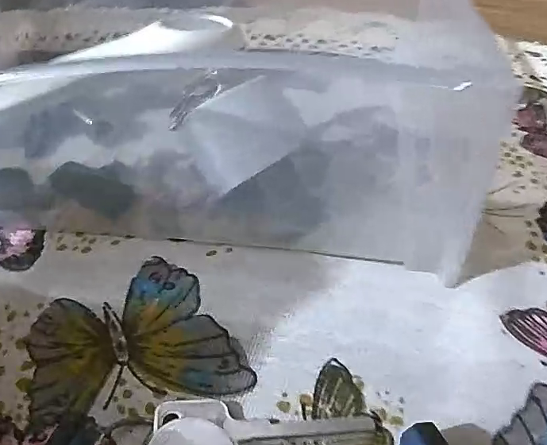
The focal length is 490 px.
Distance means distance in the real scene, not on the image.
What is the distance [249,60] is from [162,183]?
0.177 ft

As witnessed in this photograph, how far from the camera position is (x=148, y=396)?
13.2 centimetres

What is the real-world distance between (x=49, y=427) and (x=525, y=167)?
0.213 m

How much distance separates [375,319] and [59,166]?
11.5 cm

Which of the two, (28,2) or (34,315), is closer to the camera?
(34,315)

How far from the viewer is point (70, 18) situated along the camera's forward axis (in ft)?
0.916

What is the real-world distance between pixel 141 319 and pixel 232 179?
0.174 ft

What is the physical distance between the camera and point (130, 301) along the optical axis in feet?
0.511

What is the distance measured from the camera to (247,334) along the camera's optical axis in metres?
0.146

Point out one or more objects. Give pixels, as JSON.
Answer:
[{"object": "clear plastic box", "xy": [337, 195]}]

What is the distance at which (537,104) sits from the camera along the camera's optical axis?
23.8cm

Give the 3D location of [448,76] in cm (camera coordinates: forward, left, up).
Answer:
(10.9, -4.2, 3.6)

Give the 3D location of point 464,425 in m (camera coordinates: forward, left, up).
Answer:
(0.121, -0.055, -0.054)

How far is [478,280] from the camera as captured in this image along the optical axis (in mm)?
157

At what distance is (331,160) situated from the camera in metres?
0.135

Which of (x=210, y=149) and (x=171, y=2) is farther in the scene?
(x=171, y=2)

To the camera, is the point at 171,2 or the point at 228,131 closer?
the point at 228,131

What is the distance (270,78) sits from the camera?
4.71 inches
